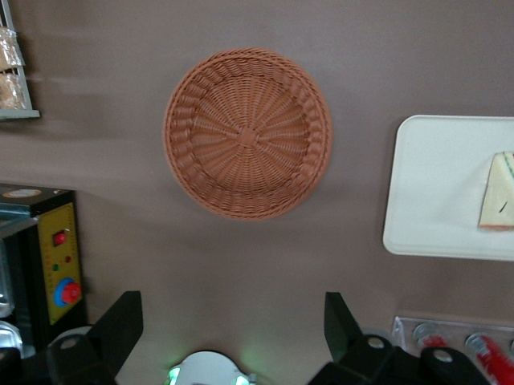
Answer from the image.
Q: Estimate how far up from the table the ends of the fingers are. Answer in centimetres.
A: 45.0 centimetres.
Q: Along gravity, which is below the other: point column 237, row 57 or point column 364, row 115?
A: Point column 364, row 115.
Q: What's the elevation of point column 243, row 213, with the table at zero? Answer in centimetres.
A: 4.9 centimetres.
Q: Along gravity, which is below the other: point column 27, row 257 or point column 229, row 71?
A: Point column 229, row 71.
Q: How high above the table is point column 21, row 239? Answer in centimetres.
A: 13.6 centimetres.
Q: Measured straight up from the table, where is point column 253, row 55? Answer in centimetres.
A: 5.8 centimetres.
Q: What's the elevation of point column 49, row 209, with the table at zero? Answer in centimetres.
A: 8.2 centimetres.
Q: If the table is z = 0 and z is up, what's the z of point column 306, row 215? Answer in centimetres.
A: 0.0 centimetres.
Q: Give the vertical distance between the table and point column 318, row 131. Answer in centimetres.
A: 3.9 centimetres.
